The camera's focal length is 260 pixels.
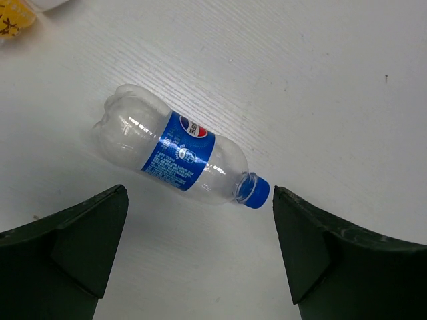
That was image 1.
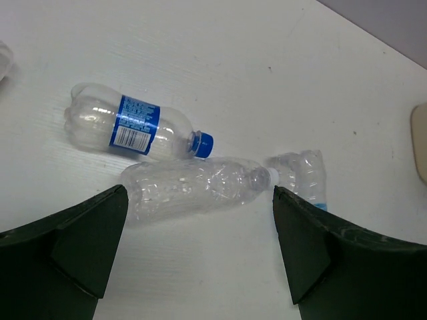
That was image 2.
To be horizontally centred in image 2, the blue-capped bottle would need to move right.
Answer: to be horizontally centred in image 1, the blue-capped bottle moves right.
